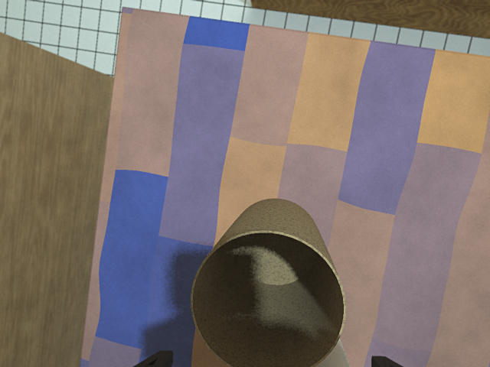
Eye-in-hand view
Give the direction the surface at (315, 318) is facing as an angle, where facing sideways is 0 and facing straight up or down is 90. about 1 deg
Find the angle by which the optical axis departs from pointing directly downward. about 10 deg
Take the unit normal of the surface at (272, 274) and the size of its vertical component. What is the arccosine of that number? about 0 deg
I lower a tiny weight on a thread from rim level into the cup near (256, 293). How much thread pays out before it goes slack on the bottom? about 11 centimeters
